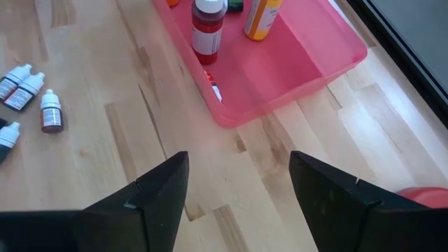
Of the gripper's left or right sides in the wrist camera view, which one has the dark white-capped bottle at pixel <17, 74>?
left
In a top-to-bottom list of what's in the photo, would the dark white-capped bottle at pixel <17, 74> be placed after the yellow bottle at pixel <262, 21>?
yes
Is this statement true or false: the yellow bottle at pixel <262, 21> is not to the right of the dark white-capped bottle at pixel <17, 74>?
false
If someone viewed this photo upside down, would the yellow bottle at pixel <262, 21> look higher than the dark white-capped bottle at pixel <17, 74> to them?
no
